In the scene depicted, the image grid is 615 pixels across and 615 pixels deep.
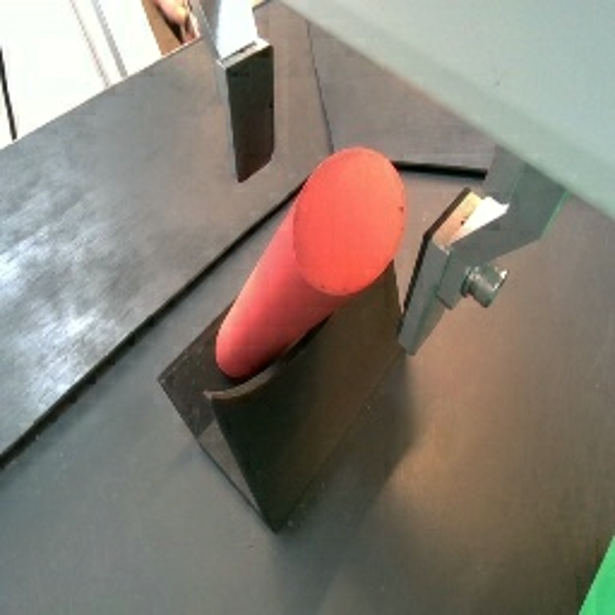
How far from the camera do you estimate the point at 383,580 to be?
0.161m

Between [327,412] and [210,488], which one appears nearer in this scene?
[327,412]

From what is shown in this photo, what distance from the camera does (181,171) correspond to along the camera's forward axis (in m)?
0.411

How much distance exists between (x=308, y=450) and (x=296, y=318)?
2.85 inches

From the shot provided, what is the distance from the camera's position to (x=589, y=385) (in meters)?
0.185

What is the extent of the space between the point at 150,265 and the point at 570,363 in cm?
34.5

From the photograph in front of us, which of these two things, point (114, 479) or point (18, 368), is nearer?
point (114, 479)

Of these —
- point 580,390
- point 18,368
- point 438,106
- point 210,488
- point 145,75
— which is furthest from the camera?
point 145,75

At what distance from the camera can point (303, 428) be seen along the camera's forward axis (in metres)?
0.189

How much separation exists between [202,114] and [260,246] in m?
0.148

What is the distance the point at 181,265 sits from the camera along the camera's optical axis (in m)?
0.382

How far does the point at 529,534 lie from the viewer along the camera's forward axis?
154mm

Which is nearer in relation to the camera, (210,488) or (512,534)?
(512,534)

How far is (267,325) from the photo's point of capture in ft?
0.536

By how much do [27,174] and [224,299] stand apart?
0.218 metres

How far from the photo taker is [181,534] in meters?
0.208

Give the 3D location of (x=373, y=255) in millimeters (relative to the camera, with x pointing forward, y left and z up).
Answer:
(131, -25, 14)

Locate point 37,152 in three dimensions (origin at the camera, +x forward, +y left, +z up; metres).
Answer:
(0.375, 0.265, 0.119)

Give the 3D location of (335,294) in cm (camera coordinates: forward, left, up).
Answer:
(12.3, -1.1, 0.4)

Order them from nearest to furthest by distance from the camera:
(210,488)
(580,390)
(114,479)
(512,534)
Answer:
(512,534) < (580,390) < (210,488) < (114,479)

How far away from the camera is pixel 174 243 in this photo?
0.386 meters

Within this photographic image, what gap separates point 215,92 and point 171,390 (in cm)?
31.8

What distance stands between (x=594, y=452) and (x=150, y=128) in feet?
1.435
